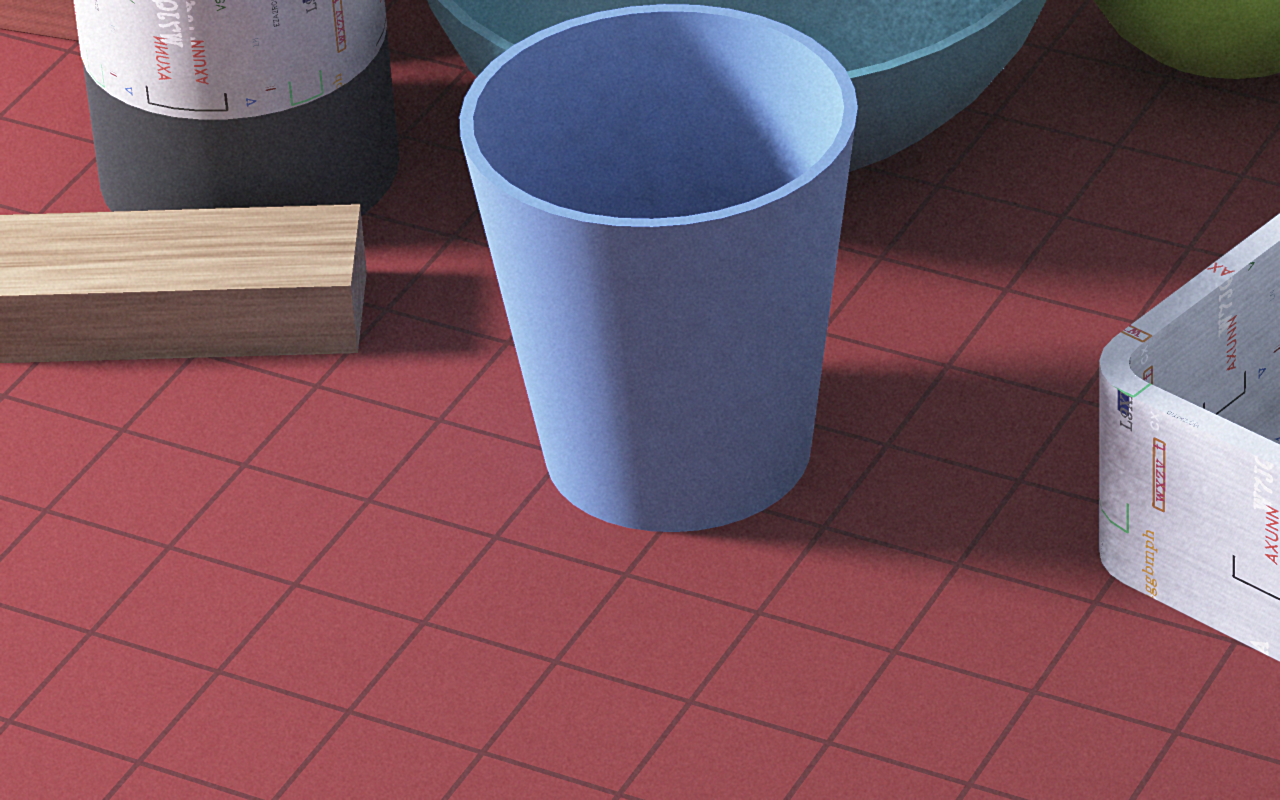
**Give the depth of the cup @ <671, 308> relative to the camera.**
Roughly 1.14 m.

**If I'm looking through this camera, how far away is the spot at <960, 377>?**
I'd say 1.24 m.

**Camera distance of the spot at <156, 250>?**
Maybe 1.26 m.

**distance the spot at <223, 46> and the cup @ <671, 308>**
My estimate is 0.17 m.

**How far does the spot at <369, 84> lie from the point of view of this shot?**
Close to 1.29 m.

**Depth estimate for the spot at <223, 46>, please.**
It's about 1.26 m away.

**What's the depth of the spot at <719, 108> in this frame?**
Maybe 1.20 m.

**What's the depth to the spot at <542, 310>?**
1.16 m, roughly.

